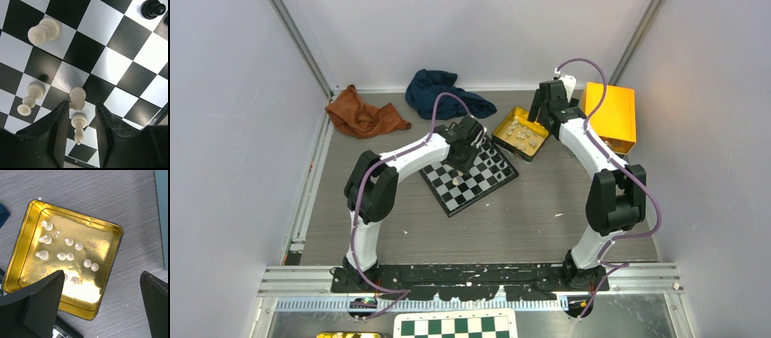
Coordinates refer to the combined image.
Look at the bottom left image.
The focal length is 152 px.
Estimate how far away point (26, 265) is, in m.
0.305
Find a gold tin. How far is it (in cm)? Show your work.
Position in the image: (29, 215)
Endpoints: (15, 243), (109, 275)
Apparent size = √((109 − 15)² + (275 − 243)²) = 99 px
Physical size ≈ 18.0 cm
Distance = focal length × physical size / apparent size = 152 × 18.0 / 99 = 27.6 cm
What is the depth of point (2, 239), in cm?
31.2
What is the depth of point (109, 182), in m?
0.309
